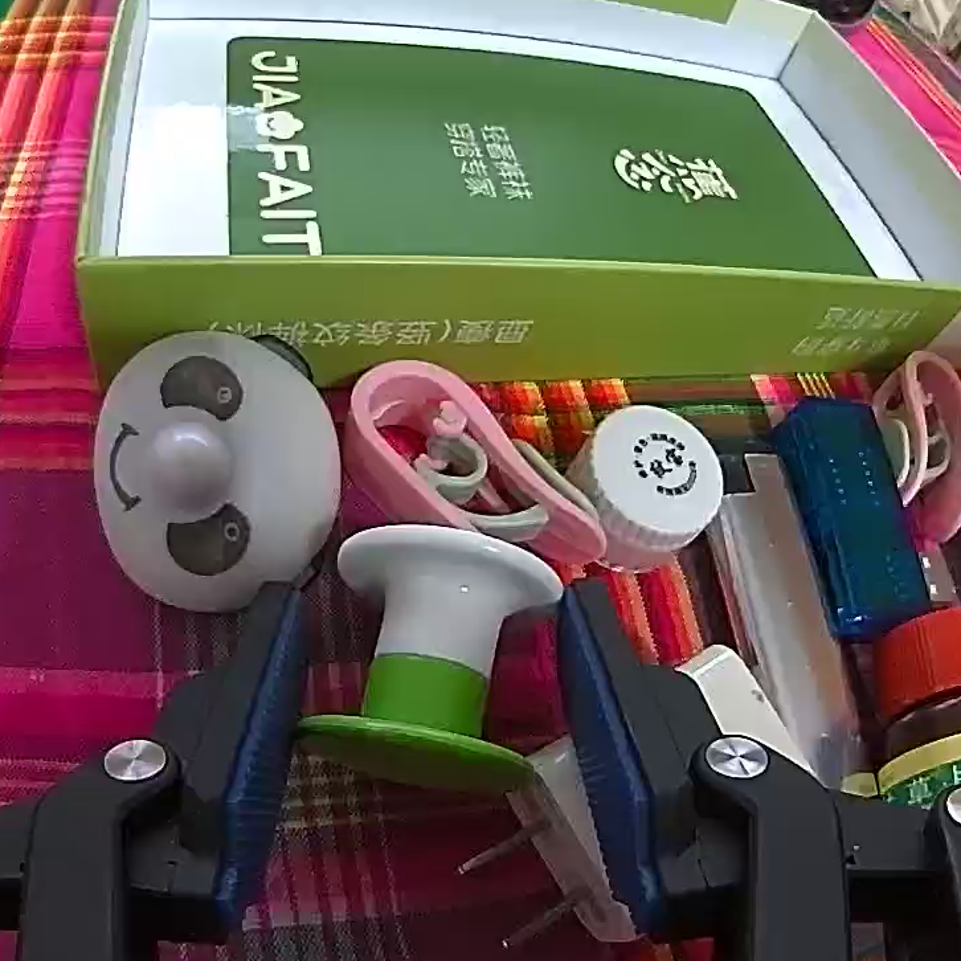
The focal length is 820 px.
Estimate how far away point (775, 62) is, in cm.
27.6
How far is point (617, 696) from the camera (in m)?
0.087
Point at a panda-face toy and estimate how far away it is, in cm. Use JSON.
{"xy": [217, 474], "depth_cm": 11.9}
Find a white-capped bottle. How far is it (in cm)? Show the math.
Location: (654, 487)
Edges: (621, 408), (676, 554)
Size in the image = √((676 - 621)² + (554 - 408)²) = 156 px
Real size ≈ 2.8 cm
Depth = focal length · real size / size in the image = 820 · 2.8 / 156 = 14.7 cm
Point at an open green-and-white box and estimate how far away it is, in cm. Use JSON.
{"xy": [535, 302], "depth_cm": 14.4}
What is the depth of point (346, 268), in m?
0.129
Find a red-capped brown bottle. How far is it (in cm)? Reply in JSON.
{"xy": [959, 712], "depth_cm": 10.9}
